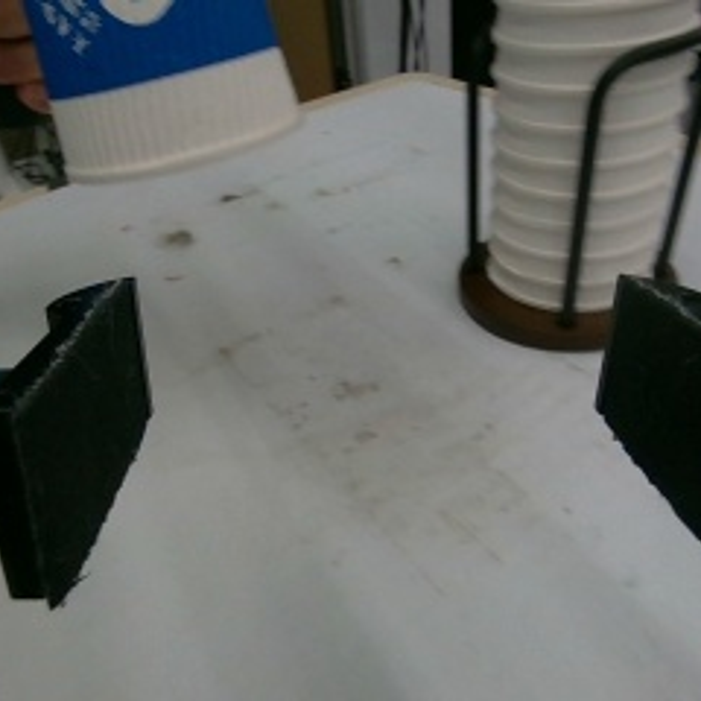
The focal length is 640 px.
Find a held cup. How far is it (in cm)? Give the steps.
Position in the image: (159, 74)
Opposite edges: (50, 95), (279, 49)
Size in pixels = sqrt((279 - 50)^2 + (95 - 49)^2) = 234 px
True size ≈ 6.6 cm
Depth = focal length * true size / size in pixels = 640 * 6.6 / 234 = 18.1 cm
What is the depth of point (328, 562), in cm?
21.9
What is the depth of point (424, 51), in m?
1.435
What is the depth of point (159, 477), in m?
0.262
